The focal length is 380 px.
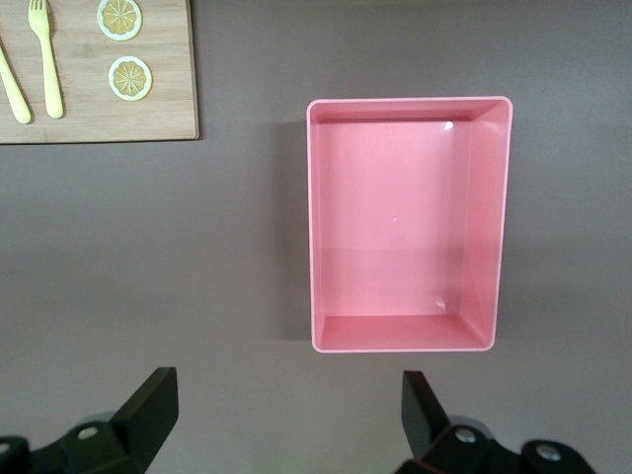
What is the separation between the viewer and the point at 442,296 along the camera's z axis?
0.592 m

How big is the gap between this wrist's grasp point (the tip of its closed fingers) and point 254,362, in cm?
48.7

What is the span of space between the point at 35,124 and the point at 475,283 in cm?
66.7

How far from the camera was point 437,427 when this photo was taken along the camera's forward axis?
113mm

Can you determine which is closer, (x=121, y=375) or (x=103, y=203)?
(x=103, y=203)

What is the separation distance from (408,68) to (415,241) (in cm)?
24.6

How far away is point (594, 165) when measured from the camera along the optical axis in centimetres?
54.7

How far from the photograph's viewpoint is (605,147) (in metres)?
0.542

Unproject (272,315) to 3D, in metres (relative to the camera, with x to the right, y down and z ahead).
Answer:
(-0.073, 0.121, 0.603)

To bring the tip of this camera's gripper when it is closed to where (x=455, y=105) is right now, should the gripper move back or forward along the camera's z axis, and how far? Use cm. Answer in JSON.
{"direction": "forward", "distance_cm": 31.0}

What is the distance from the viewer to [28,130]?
21.38 inches

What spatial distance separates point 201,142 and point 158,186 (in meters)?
0.093

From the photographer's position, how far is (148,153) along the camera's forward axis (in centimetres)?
55.7

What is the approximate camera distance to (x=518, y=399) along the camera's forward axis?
2.040 feet

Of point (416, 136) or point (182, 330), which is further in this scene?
point (182, 330)

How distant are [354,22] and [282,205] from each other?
271 mm

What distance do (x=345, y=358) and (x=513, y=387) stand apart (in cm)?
27.9

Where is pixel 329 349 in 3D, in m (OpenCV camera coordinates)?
(0.014, 0.146, 0.505)

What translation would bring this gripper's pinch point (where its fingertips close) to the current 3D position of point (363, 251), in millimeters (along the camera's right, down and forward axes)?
(80, -40, 417)

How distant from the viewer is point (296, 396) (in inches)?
24.81

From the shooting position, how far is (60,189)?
57.0 centimetres

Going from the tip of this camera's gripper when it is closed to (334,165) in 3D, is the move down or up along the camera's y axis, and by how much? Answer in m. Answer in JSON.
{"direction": "up", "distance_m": 0.166}

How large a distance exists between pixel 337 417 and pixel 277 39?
0.590m

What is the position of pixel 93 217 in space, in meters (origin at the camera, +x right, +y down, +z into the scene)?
(-0.343, -0.032, 0.578)

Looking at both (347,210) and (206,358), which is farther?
(206,358)
